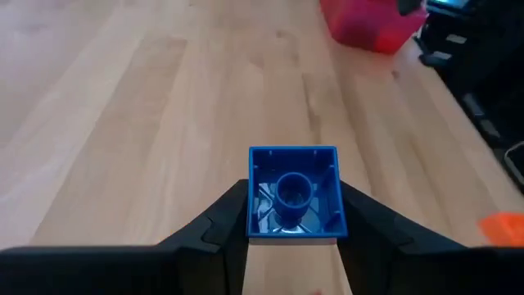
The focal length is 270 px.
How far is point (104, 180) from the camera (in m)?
0.18
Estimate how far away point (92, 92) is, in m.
0.23
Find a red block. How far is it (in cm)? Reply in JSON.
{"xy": [368, 25], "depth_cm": 38.3}
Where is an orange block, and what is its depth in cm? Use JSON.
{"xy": [503, 224], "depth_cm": 21.9}
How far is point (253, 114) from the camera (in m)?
0.26
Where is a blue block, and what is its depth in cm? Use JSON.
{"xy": [295, 208], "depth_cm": 8.5}
